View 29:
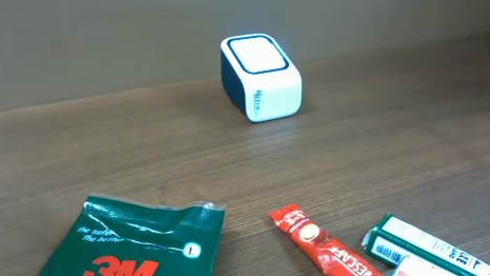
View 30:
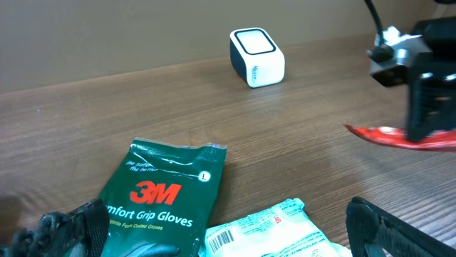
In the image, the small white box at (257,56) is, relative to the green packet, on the right.
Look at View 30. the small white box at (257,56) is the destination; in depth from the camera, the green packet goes farther
